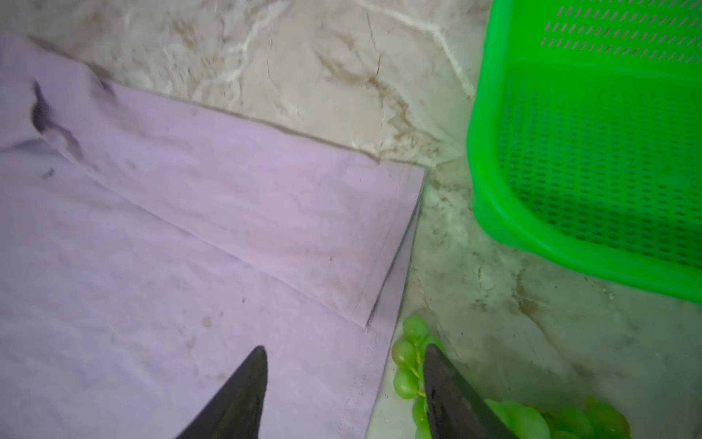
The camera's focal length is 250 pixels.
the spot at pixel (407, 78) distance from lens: 11 inches.
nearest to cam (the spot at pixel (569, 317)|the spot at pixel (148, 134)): The spot at pixel (569, 317).
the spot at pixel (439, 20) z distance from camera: 12 inches.
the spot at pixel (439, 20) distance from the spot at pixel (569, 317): 13 inches.
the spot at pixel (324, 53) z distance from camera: 12 inches.
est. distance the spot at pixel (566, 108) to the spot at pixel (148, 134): 17 inches.
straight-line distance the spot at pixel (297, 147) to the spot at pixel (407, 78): 6 inches.
